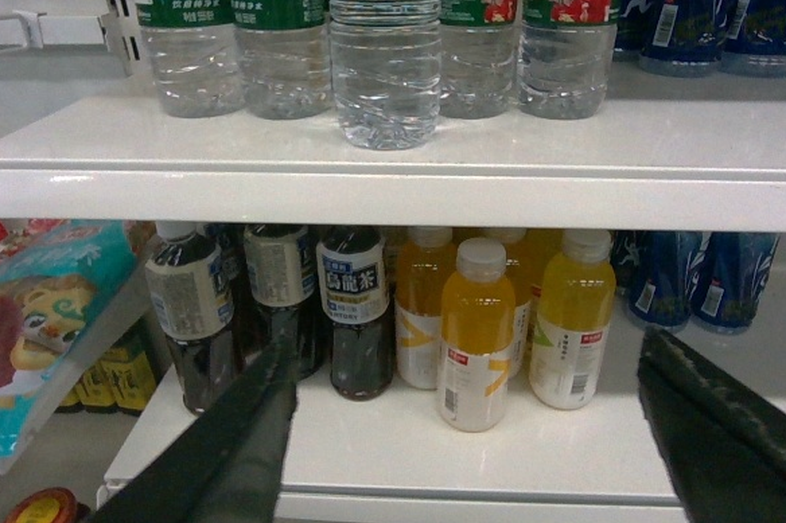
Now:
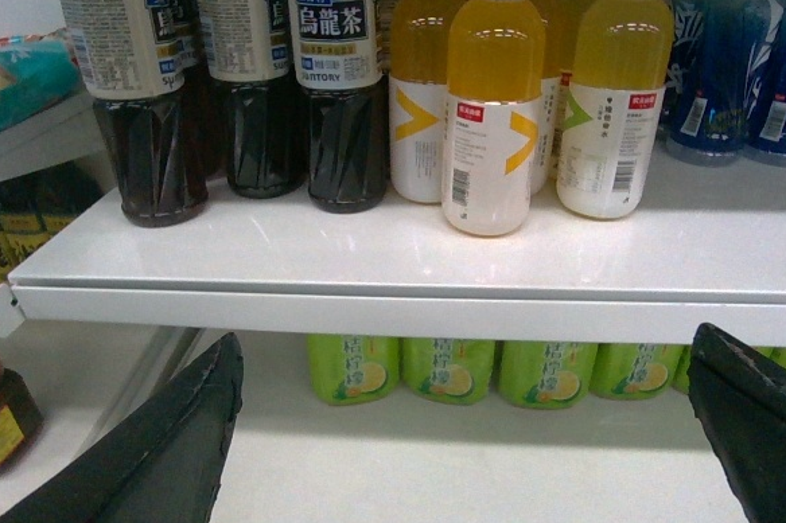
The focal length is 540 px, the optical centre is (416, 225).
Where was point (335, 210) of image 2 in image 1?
[352, 398]
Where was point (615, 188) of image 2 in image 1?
[573, 392]
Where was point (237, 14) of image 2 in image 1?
[276, 264]
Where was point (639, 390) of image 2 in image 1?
hidden
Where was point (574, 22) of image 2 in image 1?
[539, 270]
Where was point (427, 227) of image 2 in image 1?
[425, 419]
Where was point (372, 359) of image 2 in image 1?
hidden
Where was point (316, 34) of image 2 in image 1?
[339, 289]
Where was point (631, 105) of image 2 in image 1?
[583, 341]
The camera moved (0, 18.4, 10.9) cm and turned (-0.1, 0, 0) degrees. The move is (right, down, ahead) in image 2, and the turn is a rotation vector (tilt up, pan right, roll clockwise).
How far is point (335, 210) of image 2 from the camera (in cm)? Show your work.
Same point in image 1: (352, 398)
Lens distortion: small
Corrected for the turn = (352, 398) rotated by (0.1, 0, 0) degrees = (352, 397)
Disparity in y = 397 - 210 = 187 px
Pixels from centre = 397 - 225 = 172 px
Depth = (focal length * move down - pixels from centre * move ahead) / disparity = (540 * 18.4 - 172 * 10.9) / 187 = (9936 - 1874.8) / 187 = 8061.2 / 187 = 43.1 cm
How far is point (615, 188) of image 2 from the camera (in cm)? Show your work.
Same point in image 1: (573, 392)
Lens distortion: small
Corrected for the turn = (573, 392) rotated by (0.1, 0, 0) degrees = (573, 391)
Disparity in y = 391 - 188 = 203 px
Pixels from centre = 391 - 225 = 166 px
Depth = (focal length * move down - pixels from centre * move ahead) / disparity = (540 * 18.4 - 166 * 10.9) / 203 = (9936 - 1809.4) / 203 = 8126.6 / 203 = 40.0 cm
